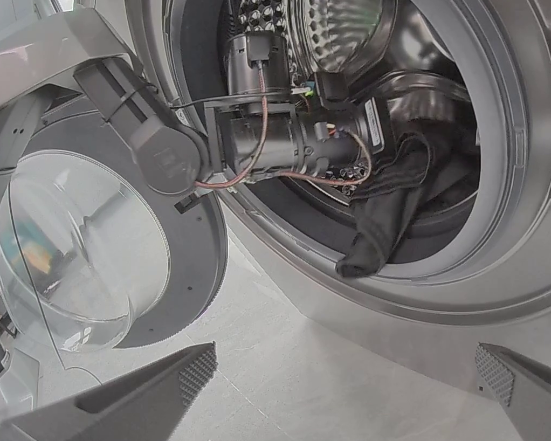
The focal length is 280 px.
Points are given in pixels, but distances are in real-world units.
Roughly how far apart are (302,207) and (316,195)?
2.6 cm

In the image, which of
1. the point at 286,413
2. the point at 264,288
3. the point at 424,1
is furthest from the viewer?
the point at 264,288

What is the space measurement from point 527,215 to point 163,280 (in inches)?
17.80

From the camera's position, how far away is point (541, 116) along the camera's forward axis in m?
0.077

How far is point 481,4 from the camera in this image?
67mm

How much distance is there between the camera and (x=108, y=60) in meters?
0.204

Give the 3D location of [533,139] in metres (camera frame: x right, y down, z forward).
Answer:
(0.111, -0.035, 0.086)

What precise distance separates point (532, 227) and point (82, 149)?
454mm

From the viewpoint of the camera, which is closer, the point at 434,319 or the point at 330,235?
the point at 434,319

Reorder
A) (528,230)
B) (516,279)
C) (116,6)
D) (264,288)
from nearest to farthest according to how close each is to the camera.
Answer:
(528,230) → (516,279) → (116,6) → (264,288)

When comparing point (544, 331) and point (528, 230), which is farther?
point (544, 331)

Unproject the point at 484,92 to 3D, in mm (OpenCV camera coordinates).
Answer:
(85, -54, 88)

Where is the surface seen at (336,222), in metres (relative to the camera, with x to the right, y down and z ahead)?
(0.077, 0.003, 0.351)

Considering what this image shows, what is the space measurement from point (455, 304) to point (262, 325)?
59.2 cm

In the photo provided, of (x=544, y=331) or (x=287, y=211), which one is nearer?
(x=544, y=331)

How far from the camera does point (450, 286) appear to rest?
0.655 ft

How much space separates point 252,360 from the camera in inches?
26.12

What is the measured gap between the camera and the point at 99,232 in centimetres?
34.8

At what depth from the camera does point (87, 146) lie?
0.325 m

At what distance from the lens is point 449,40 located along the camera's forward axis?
0.279 feet

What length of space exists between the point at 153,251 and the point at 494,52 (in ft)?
1.407

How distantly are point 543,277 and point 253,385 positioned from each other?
63.2cm

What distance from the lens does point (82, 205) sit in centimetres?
33.8
